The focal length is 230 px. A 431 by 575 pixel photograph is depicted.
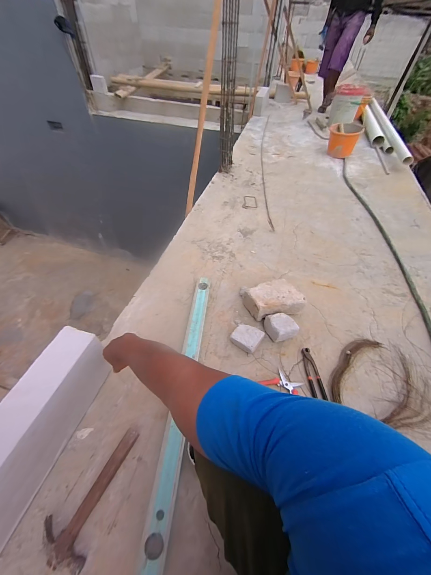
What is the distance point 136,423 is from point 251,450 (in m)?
0.587

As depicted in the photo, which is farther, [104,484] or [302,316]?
[302,316]

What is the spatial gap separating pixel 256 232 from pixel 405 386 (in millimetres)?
979

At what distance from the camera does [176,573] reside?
510mm

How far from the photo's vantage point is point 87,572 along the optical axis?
50.5 cm

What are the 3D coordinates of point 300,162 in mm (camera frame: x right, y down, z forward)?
(763, -1119, 2078)

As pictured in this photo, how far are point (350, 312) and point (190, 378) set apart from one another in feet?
3.020

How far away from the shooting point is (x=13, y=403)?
51.4 cm

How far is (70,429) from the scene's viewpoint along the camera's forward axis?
64.2 centimetres

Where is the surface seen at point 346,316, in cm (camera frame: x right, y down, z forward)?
(56.5, 12.3, 100.1)

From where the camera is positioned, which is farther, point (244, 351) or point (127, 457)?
point (244, 351)

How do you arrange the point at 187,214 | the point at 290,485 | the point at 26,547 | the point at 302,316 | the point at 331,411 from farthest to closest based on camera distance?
the point at 187,214 > the point at 302,316 > the point at 26,547 > the point at 331,411 > the point at 290,485

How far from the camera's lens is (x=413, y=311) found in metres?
1.015

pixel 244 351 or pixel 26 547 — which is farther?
pixel 244 351

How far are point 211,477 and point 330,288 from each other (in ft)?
3.153

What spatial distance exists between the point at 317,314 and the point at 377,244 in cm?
75.9

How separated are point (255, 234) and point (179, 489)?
3.855 feet

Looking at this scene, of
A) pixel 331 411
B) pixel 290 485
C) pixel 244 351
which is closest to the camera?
pixel 290 485

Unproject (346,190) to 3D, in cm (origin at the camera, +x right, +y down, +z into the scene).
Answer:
(98.3, -72.8, 174.2)

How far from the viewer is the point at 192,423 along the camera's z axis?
0.953 ft

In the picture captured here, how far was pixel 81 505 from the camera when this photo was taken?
55.0 centimetres

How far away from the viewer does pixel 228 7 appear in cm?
131.8

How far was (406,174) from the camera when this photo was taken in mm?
2045
